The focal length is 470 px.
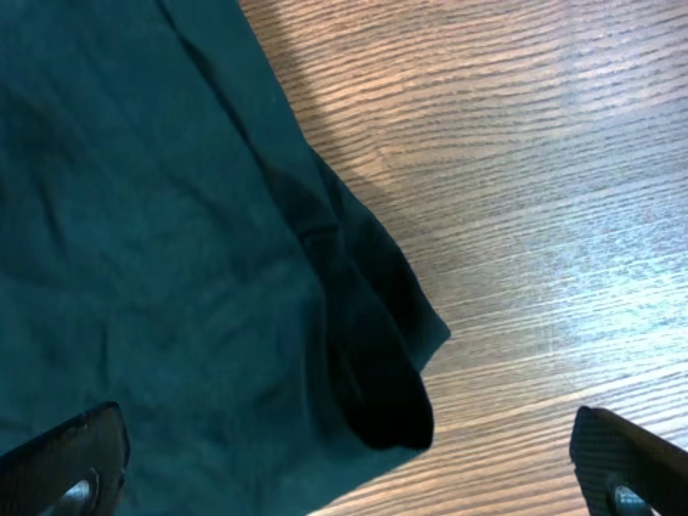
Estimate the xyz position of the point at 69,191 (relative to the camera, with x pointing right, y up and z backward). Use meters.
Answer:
(-0.103, 0.025, -0.177)

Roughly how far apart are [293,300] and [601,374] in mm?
145

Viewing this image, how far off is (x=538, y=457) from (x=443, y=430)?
2.05 inches

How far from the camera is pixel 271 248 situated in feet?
0.60

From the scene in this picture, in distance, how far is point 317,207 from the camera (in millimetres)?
178

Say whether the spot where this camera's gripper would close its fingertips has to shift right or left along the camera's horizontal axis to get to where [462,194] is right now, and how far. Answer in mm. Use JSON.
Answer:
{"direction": "right", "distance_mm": 43}

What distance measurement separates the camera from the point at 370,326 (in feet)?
0.64

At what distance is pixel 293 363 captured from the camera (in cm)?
20.2

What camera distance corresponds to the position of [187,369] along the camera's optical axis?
205 mm

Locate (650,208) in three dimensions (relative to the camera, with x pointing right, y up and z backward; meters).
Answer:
(0.124, 0.020, -0.183)

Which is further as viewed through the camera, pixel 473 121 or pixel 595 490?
pixel 473 121

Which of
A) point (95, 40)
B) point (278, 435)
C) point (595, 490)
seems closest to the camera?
point (595, 490)

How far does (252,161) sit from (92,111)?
5.8cm

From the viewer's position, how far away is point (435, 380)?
209 mm

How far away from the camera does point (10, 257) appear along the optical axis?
0.622 feet

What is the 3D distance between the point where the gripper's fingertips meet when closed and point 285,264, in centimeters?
10.1

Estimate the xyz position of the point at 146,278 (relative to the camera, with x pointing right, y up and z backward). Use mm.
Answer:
(-80, -8, -192)

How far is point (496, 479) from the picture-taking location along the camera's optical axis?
0.752 ft

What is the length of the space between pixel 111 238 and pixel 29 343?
2.51 inches

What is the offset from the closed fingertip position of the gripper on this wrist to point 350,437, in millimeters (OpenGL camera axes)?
(0, -46, -113)

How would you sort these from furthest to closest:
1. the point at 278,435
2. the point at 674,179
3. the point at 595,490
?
the point at 278,435 > the point at 674,179 > the point at 595,490

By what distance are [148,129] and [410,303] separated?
0.394 feet

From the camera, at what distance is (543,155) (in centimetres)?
17.6

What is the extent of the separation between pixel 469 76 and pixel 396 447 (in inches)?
6.22

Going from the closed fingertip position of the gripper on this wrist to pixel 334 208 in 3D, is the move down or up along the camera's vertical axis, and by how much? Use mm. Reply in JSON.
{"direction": "up", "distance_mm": 53}

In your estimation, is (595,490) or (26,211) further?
(26,211)

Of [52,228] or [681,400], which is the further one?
[681,400]
